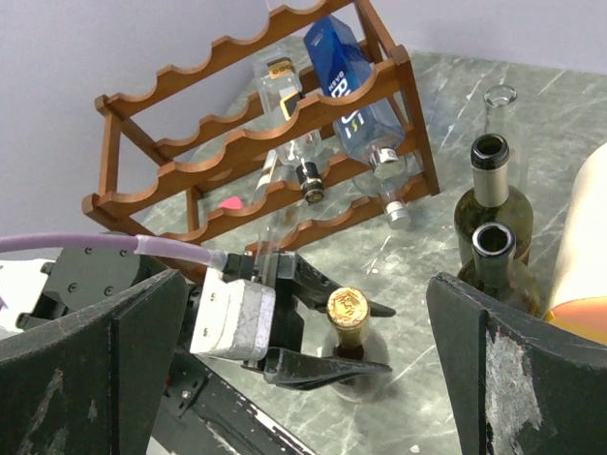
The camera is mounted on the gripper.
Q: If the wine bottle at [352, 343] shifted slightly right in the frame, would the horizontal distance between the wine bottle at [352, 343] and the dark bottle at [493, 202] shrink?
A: yes
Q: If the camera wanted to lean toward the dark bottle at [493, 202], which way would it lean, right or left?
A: right
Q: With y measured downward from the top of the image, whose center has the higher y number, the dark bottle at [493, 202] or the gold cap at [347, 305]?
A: the gold cap
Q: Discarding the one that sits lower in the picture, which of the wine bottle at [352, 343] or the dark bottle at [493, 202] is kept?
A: the dark bottle
